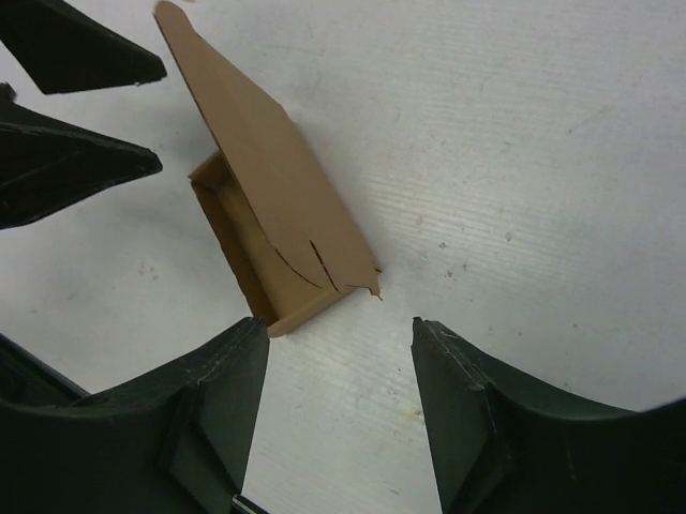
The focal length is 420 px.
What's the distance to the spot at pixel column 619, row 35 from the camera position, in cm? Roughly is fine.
23 cm

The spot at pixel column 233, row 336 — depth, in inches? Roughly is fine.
5 in

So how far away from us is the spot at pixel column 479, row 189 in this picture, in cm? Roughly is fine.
25 cm

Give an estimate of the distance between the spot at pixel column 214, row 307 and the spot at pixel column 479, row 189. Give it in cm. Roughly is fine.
20 cm

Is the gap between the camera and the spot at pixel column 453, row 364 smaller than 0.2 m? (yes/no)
Yes

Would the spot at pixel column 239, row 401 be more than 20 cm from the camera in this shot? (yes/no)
No

